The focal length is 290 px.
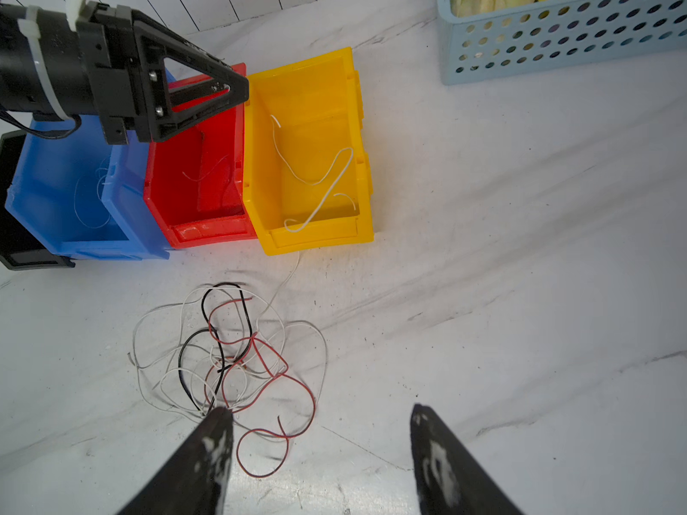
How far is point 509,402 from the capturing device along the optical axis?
27.1 cm

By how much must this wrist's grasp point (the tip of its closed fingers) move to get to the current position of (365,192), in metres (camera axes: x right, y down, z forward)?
(0.026, -0.107, 0.173)

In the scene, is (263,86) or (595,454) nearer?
(595,454)

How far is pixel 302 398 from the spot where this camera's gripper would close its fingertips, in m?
0.23

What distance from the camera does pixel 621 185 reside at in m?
0.30

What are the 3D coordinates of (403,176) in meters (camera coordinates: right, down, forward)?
(0.067, -0.087, 0.337)

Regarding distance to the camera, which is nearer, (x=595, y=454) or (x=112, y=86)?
(x=112, y=86)

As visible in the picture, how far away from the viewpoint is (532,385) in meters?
0.27

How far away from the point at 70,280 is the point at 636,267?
674mm

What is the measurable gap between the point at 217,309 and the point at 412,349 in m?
0.23

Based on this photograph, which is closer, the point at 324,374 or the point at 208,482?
the point at 208,482

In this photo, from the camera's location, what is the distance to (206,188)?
381 mm

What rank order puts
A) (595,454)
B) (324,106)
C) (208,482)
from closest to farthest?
1. (208,482)
2. (595,454)
3. (324,106)

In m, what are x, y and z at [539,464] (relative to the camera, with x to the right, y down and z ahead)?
(0.165, 0.163, 0.257)

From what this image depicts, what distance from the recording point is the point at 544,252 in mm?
294

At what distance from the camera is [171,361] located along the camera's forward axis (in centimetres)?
33.6

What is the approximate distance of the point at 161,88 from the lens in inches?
7.62

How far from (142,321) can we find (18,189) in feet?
0.63

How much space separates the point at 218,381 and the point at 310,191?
23.4 cm

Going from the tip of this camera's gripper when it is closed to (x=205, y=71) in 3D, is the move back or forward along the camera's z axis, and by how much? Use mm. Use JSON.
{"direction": "forward", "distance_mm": 103}

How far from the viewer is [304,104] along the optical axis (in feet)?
1.11

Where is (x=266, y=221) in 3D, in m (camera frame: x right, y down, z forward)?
(-0.083, -0.036, 0.301)

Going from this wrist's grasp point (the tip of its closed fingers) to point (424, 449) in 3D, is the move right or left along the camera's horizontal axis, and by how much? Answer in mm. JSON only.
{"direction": "right", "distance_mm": 30}

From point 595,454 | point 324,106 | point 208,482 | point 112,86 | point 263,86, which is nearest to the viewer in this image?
point 208,482

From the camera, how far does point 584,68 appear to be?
326 millimetres

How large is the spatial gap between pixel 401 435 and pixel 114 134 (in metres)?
0.34

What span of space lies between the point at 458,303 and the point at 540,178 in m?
0.15
